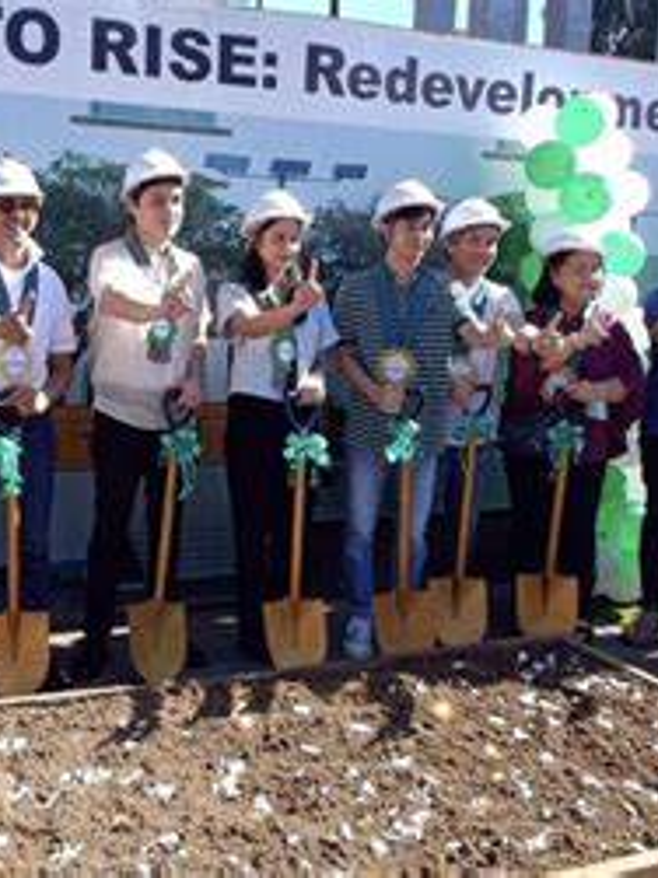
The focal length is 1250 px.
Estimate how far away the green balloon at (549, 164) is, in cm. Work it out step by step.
Edges: (523, 164), (576, 164)
Real span ≈ 20.8 cm
Span in the image = 576 - 523 = 53 px
Depth = focal length * real span / span in the image = 1250 * 20.8 / 53 = 490.6 cm
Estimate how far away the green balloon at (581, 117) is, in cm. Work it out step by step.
Edges: (555, 120), (614, 120)
Real span ≈ 23.3 cm
Span in the image = 614 - 555 = 59 px
Depth = focal length * real span / span in the image = 1250 * 23.3 / 59 = 493.6 cm
